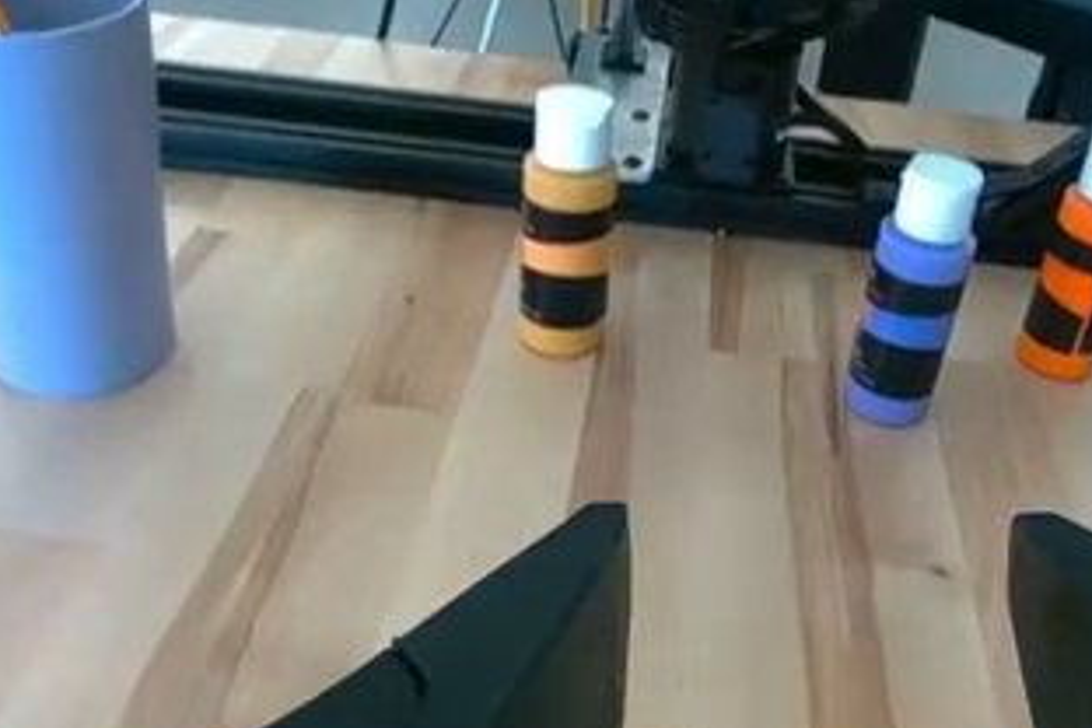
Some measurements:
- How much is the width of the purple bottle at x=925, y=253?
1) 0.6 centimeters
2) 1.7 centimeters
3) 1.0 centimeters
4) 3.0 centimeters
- 4) 3.0 centimeters
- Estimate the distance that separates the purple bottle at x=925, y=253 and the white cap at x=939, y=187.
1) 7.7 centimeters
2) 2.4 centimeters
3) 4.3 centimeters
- 2) 2.4 centimeters
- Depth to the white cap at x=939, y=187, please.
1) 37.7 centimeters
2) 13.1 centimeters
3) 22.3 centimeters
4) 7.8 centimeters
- 1) 37.7 centimeters
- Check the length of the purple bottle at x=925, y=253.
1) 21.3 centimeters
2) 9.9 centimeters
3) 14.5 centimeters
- 2) 9.9 centimeters
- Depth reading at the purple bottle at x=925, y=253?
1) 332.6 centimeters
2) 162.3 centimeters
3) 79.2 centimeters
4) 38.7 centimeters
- 4) 38.7 centimeters
